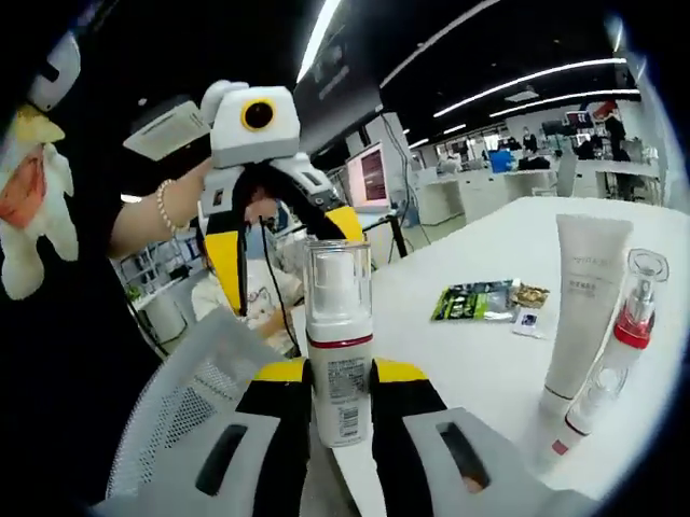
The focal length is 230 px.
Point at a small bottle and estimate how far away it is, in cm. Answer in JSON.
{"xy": [336, 264], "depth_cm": 9.1}
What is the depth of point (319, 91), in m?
0.676
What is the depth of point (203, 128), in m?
2.151
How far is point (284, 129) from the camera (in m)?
0.163
